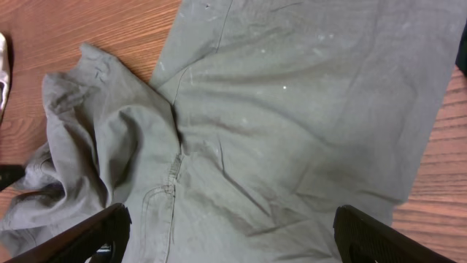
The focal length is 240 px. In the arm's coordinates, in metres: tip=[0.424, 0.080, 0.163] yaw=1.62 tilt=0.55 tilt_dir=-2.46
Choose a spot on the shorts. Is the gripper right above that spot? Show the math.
Shorts: pixel (292, 109)
Going straight down, the gripper lands at: (286, 164)
Offset right in the picture ~ 0.006 m
Offset up in the picture ~ 0.059 m
Picture right, in the arm's axes = (cos(yaw), sin(yaw)) = (cos(1.62), sin(1.62)) = (-0.049, 0.999)
Picture up, in the arm's axes = (-sin(yaw), cos(yaw)) = (-0.999, -0.049)
Move = offset right * picture right + offset up * picture up = 0.006 * (-0.049, 0.999) + 0.059 * (-0.999, -0.049) = (-0.059, 0.003) m
Goal = tip + move = (0.424, 0.080) + (-0.059, 0.003) = (0.365, 0.083) m
Length of the move = sqrt((-0.059)**2 + 0.003**2) = 0.059 m
Lined up (within 0.02 m)? 0.059 >= 0.02, so no
